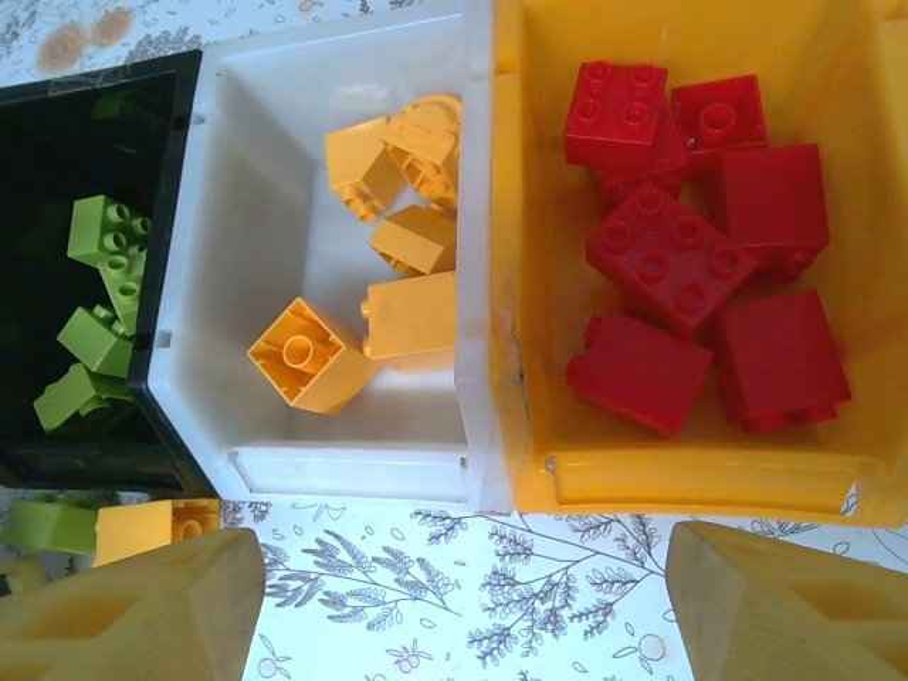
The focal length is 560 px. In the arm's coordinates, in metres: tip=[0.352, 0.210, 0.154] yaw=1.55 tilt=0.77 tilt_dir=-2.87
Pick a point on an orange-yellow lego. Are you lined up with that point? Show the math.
Orange-yellow lego: pixel (149, 525)
Where the gripper would land if lowered vertically: (556, 522)
Gap right in the picture ≈ -0.167 m
Gap up in the picture ≈ 0.002 m
Picture right, in the arm's axes = (cos(yaw), sin(yaw)) = (cos(1.55), sin(1.55)) = (0.021, 1.000)
Picture up, in the arm's axes = (-sin(yaw), cos(yaw)) = (-1.000, 0.021)
Move = gap right * picture right + gap up * picture up = -0.167 * (0.021, 1.000) + 0.002 * (-1.000, 0.021) = (-0.006, -0.167) m
Goal = tip + move = (0.352, 0.210) + (-0.006, -0.167) = (0.346, 0.043) m
Length of the move = sqrt((-0.006)^2 + (-0.167)^2) = 0.167 m
Lined up (within 0.02 m)? 0.167 >= 0.02, so no
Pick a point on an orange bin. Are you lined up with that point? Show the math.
Orange bin: pixel (681, 475)
Where the gripper would land if lowered vertically: (556, 522)
Gap right in the picture ≈ 0.045 m
Gap up in the picture ≈ 0.015 m
Picture right, in the arm's axes = (cos(yaw), sin(yaw)) = (cos(1.55), sin(1.55)) = (0.021, 1.000)
Picture up, in the arm's axes = (-sin(yaw), cos(yaw)) = (-1.000, 0.021)
Move = gap right * picture right + gap up * picture up = 0.045 * (0.021, 1.000) + 0.015 * (-1.000, 0.021) = (-0.014, 0.045) m
Goal = tip + move = (0.352, 0.210) + (-0.014, 0.045) = (0.338, 0.255) m
Length of the move = sqrt((-0.014)^2 + 0.045^2) = 0.047 m
Lined up (within 0.02 m)? 0.047 >= 0.02, so no
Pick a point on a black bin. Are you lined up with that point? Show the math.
Black bin: pixel (57, 156)
Where the gripper would land if lowered vertically: (556, 522)
Gap right in the picture ≈ -0.228 m
Gap up in the picture ≈ 0.177 m
Picture right, in the arm's axes = (cos(yaw), sin(yaw)) = (cos(1.55), sin(1.55)) = (0.021, 1.000)
Picture up, in the arm's axes = (-sin(yaw), cos(yaw)) = (-1.000, 0.021)
Move = gap right * picture right + gap up * picture up = -0.228 * (0.021, 1.000) + 0.177 * (-1.000, 0.021) = (-0.182, -0.224) m
Goal = tip + move = (0.352, 0.210) + (-0.182, -0.224) = (0.170, -0.014) m
Length of the move = sqrt((-0.182)^2 + (-0.224)^2) = 0.289 m
Lined up (within 0.02 m)? 0.289 >= 0.02, so no
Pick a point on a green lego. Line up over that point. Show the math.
Green lego: pixel (50, 525)
Where the gripper would land if lowered vertically: (556, 522)
Gap right in the picture ≈ -0.225 m
Gap up in the picture ≈ 0.001 m
Picture right, in the arm's axes = (cos(yaw), sin(yaw)) = (cos(1.55), sin(1.55)) = (0.021, 1.000)
Picture up, in the arm's axes = (-sin(yaw), cos(yaw)) = (-1.000, 0.021)
Move = gap right * picture right + gap up * picture up = -0.225 * (0.021, 1.000) + 0.001 * (-1.000, 0.021) = (-0.006, -0.225) m
Goal = tip + move = (0.352, 0.210) + (-0.006, -0.225) = (0.346, -0.015) m
Length of the move = sqrt((-0.006)^2 + (-0.225)^2) = 0.225 m
Lined up to begin with (within 0.02 m)? 0.225 >= 0.02, so no
